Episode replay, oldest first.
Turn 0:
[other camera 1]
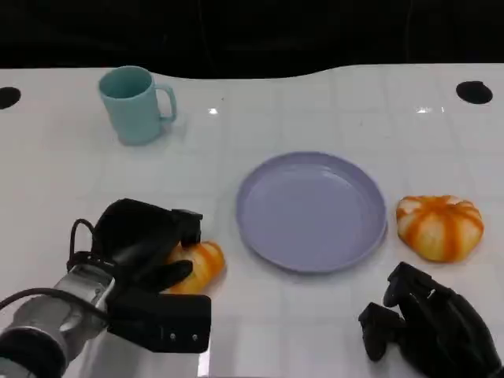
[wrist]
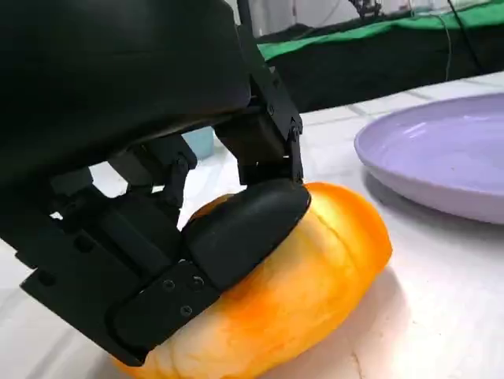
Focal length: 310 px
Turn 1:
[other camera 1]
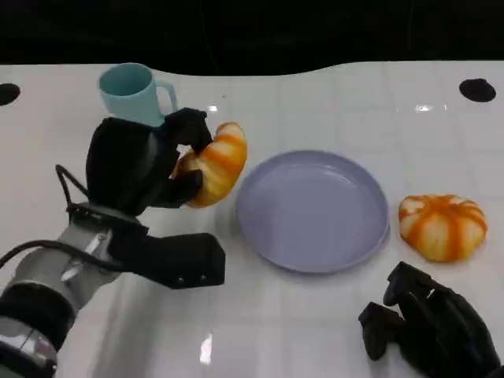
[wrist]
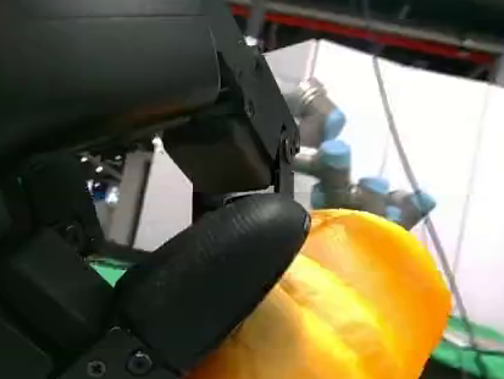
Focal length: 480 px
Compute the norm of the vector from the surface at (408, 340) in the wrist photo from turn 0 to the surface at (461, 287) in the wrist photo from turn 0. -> 3.6 centimetres.
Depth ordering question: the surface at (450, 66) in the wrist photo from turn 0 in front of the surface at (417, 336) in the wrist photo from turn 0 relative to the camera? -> No.
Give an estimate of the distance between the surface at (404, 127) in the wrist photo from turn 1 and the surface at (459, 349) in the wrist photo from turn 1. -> 139.0 centimetres.
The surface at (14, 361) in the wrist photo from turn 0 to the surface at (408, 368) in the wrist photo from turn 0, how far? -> 17.0 centimetres.
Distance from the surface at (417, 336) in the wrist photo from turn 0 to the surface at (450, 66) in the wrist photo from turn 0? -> 77.6 centimetres.
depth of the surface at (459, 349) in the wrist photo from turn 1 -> 74.0 centimetres.
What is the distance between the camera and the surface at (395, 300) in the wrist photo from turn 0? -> 12.7 centimetres.
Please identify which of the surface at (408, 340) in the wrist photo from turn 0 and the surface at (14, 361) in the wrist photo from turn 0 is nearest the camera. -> The surface at (408, 340) in the wrist photo from turn 0.
